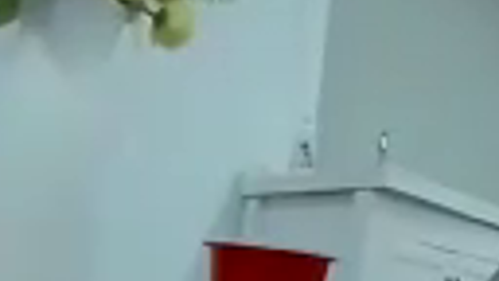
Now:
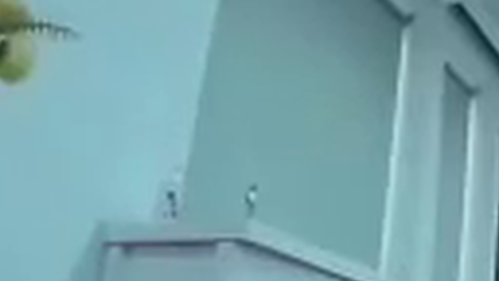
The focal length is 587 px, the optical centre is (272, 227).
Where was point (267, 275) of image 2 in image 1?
[405, 221]
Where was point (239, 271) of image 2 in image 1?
[378, 218]
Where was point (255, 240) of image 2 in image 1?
[392, 186]
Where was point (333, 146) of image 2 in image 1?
[461, 87]
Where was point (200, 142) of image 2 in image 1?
[328, 91]
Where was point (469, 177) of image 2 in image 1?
out of view
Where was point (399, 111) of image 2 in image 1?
out of view
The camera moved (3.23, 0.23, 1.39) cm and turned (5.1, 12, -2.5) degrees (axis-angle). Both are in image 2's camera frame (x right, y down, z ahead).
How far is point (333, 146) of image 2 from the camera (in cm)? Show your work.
In image 1: (461, 87)
Lens distortion: too large to triangulate
Estimated depth: about 272.0 cm
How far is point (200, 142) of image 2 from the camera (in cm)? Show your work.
In image 1: (328, 91)
Lens distortion: small
Without the rotation = (328, 91) rotated by (-5.1, -12, 2.5) degrees = (209, 145)
Shift in x = 209 - 200 = 9 px, too small to triangulate
Estimated depth: about 205.2 cm
